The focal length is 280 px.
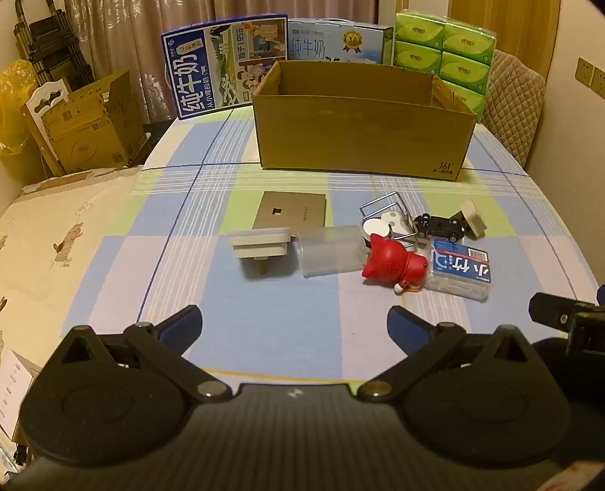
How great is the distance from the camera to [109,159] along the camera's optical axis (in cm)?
103.0

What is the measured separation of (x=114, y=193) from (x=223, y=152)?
65.5 cm

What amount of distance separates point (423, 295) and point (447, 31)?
637mm

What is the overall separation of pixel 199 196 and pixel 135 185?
0.148m

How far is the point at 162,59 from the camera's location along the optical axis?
51.53 inches

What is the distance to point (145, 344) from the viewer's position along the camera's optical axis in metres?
0.077

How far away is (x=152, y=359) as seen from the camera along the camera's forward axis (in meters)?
0.069

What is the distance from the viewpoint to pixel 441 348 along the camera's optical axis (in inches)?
2.96

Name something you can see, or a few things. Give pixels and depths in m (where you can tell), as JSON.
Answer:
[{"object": "grey flat box", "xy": [288, 210], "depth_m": 0.371}, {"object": "red cat figurine", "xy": [392, 265], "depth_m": 0.277}, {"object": "white plug adapter", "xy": [261, 245], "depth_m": 0.279}, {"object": "black toy car", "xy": [440, 226], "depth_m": 0.307}, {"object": "clear plastic tube", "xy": [331, 251]}, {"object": "open cardboard box", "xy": [359, 132], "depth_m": 0.378}]

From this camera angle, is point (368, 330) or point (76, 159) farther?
point (76, 159)

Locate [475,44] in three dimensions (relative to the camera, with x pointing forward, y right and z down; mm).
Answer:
(444, 429, -467)

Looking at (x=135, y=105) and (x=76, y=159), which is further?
(x=135, y=105)

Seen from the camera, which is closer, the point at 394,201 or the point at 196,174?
the point at 394,201

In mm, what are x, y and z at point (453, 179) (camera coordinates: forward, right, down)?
(419, 270, -102)

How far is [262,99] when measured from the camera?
1.164ft

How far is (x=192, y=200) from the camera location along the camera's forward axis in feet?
1.337

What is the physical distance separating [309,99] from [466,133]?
0.242 m

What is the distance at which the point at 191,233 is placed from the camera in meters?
0.360
